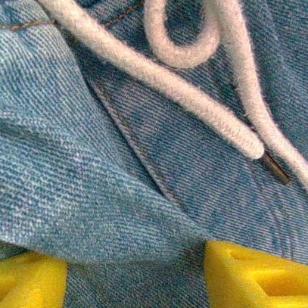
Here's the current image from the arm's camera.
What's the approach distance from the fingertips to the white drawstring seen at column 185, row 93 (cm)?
1.4 centimeters
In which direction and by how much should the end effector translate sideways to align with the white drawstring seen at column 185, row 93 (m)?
0.015 meters right
